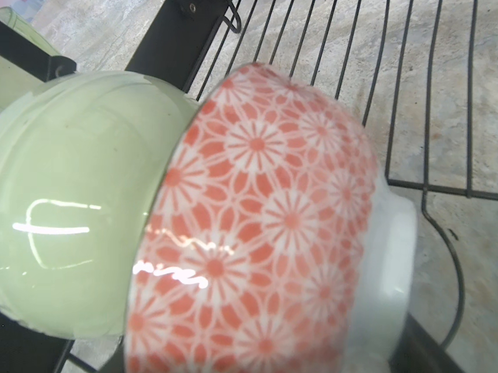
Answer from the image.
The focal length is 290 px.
Operator: In a 1x2 grid whose cells are indexed by decreasing x, which cell contains the pale green ceramic bowl at pixel (62, 175), column 1 or column 0?
[A] column 1
[B] column 0
Robot: A
Operator: If you were moving the pale green ceramic bowl at pixel (62, 175) instead, would you move it right or left, as the camera sees it, to put it dead centre?
[A] right
[B] left
Robot: A
